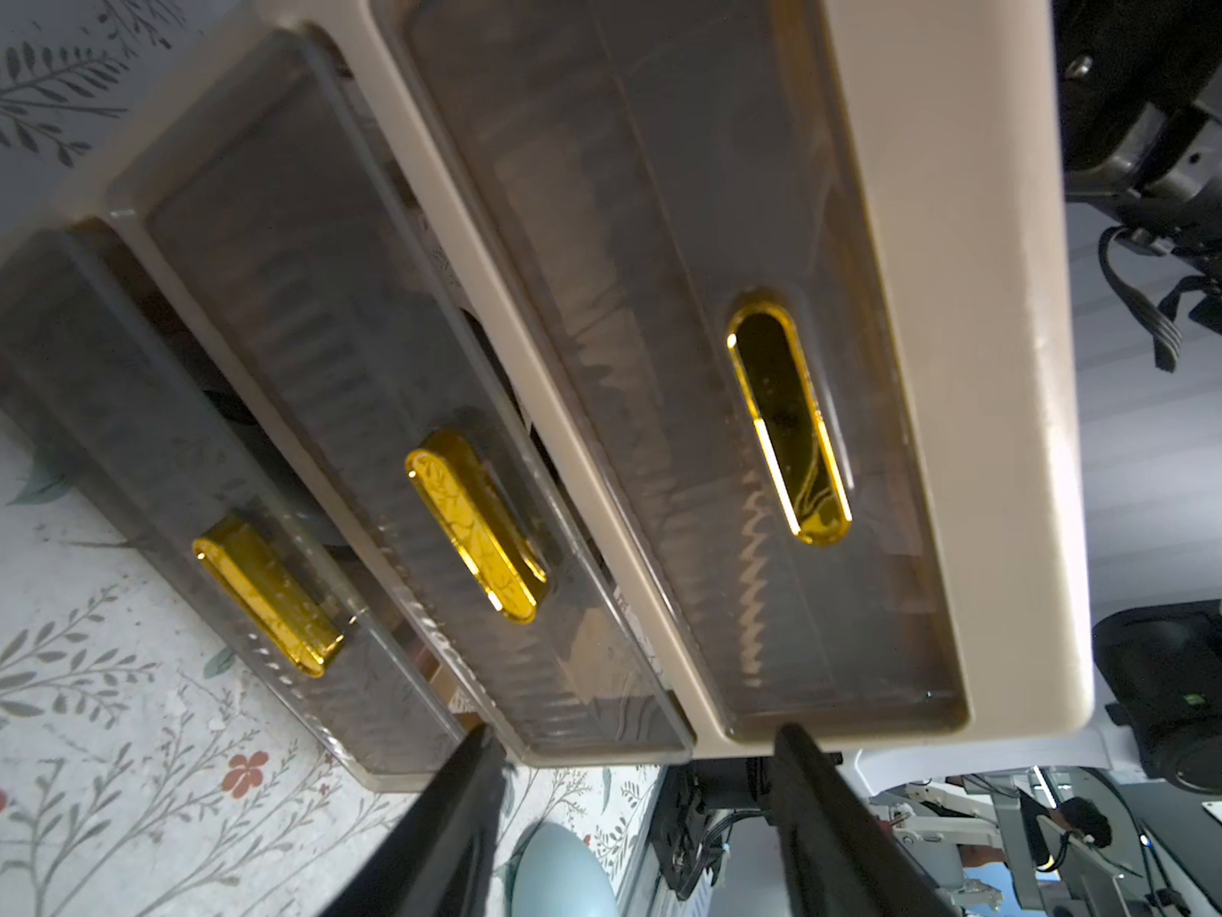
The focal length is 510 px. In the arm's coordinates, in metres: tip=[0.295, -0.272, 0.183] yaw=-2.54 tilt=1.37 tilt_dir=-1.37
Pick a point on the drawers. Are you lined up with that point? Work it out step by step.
Drawers: pixel (347, 342)
Spot straight below the gripper: (141, 800)
Gap right in the image ≈ -0.057 m (measured parallel to the ground, though from here the point appears right of the landing spot)
Gap up in the image ≈ 0.069 m
Image right, in the arm's axes = (cos(yaw), sin(yaw)) = (cos(-2.54), sin(-2.54)) = (-0.824, -0.566)
Image up, in the arm's axes = (-sin(yaw), cos(yaw)) = (0.566, -0.824)
Move = gap right * image right + gap up * image up = -0.057 * (-0.824, -0.566) + 0.069 * (0.566, -0.824) = (0.086, -0.025) m
Target = tip + move = (0.295, -0.272) + (0.086, -0.025) = (0.381, -0.297) m
Length of the move = sqrt(0.086^2 + (-0.025)^2) = 0.090 m
Lined up (within 0.02 m)? 0.090 >= 0.02, so no
